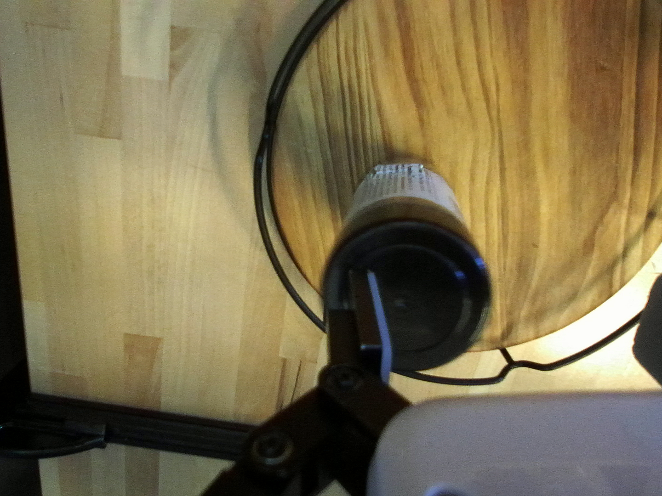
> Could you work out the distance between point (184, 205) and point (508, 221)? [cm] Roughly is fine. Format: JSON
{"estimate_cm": 20}
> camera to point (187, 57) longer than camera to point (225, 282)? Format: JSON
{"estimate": false}
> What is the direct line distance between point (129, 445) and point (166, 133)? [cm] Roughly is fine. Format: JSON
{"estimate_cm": 25}
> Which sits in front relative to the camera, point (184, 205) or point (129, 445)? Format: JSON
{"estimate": "point (184, 205)"}
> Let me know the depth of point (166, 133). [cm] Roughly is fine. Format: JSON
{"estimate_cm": 29}
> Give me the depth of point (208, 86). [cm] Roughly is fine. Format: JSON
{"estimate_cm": 28}
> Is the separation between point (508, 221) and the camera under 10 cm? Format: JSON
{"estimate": false}
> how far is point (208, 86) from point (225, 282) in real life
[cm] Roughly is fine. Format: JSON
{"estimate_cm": 13}
